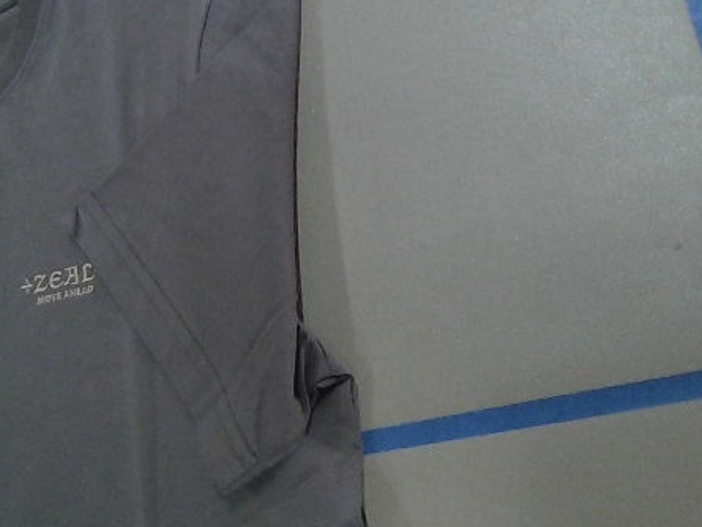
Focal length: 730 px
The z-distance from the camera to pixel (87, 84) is 40.1 centimeters.
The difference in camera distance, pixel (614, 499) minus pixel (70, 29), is -14.6 centimeters.
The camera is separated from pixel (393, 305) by 31.5 centimeters.
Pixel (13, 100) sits 41.7 centimeters from the camera.
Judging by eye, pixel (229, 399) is 32.4 centimeters from the camera.
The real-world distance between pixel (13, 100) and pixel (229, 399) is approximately 22.8 centimeters.
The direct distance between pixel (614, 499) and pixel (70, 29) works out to 36.9 centimeters.
